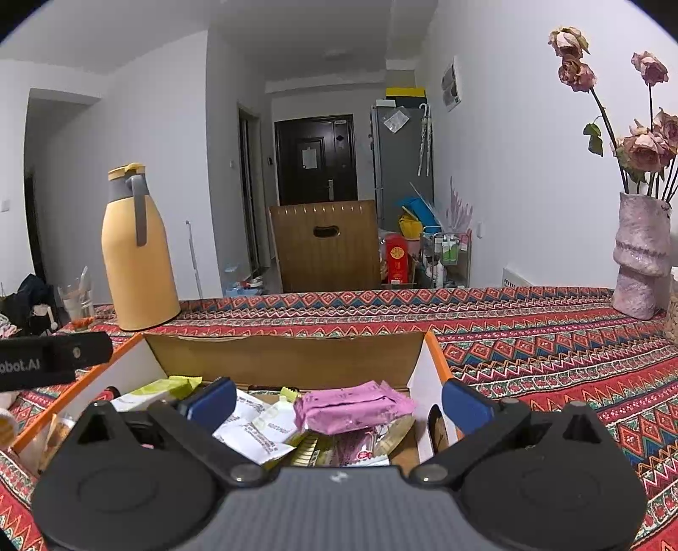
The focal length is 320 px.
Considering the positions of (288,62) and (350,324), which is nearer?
(350,324)

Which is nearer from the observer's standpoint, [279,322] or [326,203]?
[279,322]

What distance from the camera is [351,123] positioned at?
407.1cm

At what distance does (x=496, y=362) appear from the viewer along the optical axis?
13.77 inches

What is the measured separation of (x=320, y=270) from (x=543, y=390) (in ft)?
2.998

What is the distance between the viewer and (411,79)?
287.1 cm

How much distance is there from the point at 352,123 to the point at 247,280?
2777mm

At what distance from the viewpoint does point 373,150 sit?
8.767 ft

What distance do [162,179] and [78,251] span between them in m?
1.457

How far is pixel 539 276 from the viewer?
1054mm

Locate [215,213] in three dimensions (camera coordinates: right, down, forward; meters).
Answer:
(-1.115, -0.825, 2.573)

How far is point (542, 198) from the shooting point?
96.8cm

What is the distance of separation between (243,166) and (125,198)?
326.0 centimetres

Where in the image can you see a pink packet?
[352, 407]

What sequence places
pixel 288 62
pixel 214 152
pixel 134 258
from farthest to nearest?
pixel 288 62, pixel 214 152, pixel 134 258

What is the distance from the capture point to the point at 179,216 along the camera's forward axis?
2496 millimetres

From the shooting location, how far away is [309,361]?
0.307m

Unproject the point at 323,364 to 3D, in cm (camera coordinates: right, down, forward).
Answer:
(-1.6, 5.7, 30.7)
